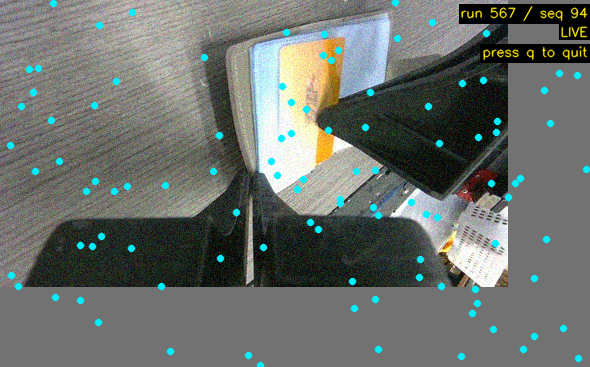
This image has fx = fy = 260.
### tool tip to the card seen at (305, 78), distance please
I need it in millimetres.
~66 mm

